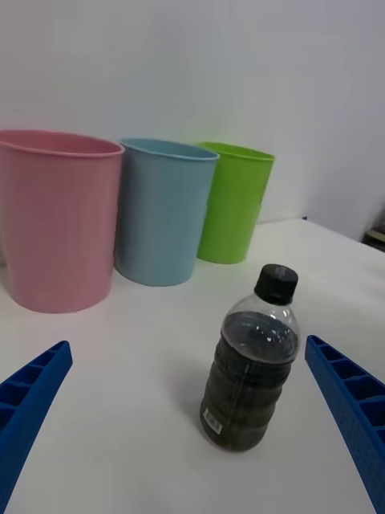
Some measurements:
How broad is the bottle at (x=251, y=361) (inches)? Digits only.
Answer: 2.6
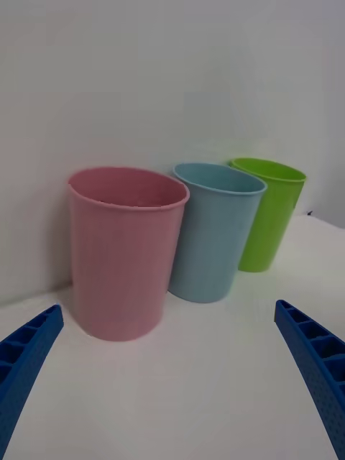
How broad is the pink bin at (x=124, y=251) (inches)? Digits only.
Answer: 5.7
